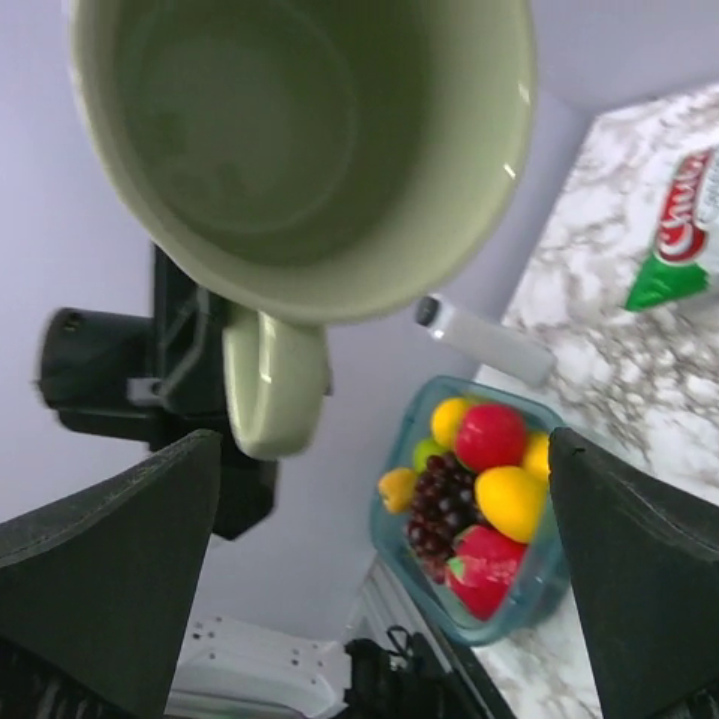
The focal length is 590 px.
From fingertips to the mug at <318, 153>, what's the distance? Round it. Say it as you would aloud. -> nine centimetres
